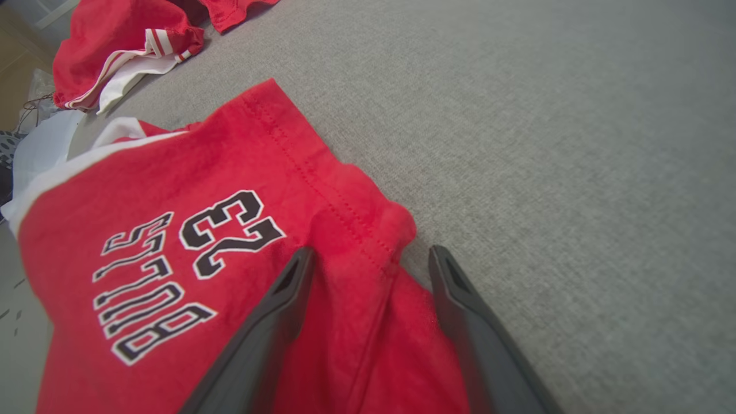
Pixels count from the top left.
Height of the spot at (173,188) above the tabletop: 27 mm.
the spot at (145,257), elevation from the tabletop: 29 mm.
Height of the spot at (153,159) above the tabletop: 34 mm.
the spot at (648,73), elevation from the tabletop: 0 mm.
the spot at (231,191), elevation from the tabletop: 21 mm.
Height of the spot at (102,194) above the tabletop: 37 mm.
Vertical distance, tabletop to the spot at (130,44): 19 mm.
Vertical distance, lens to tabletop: 99 mm.
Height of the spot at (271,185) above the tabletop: 16 mm.
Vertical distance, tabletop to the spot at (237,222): 21 mm.
